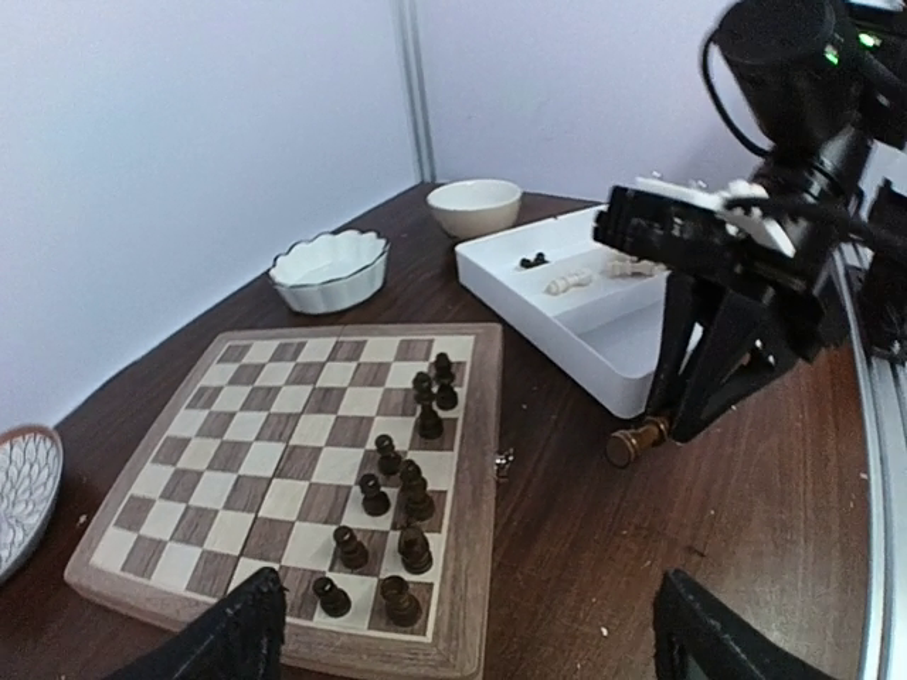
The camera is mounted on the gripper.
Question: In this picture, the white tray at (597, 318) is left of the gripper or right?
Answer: right

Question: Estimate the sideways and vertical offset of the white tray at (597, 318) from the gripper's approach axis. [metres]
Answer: right: 0.114 metres, down: 0.058 metres

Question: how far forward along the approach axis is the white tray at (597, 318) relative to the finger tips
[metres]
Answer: 0.337 metres

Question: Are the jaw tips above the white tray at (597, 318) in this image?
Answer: no

